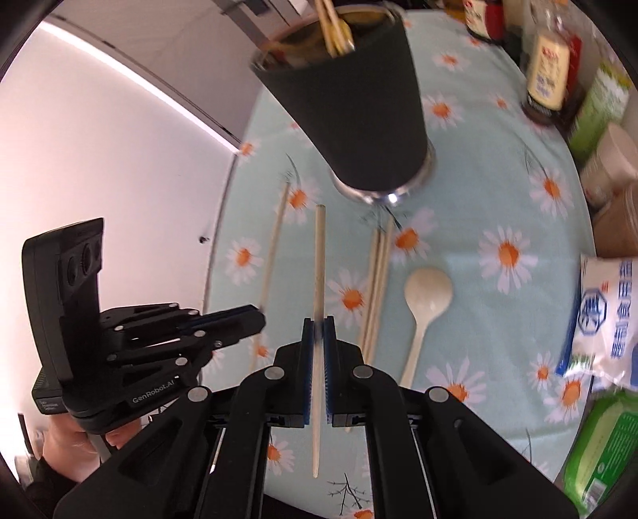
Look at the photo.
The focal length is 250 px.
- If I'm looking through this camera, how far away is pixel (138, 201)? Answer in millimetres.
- 1050 millimetres
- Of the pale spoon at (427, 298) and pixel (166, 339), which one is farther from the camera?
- The pale spoon at (427, 298)
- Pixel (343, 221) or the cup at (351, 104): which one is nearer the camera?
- The cup at (351, 104)
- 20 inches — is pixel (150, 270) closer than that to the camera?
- Nope
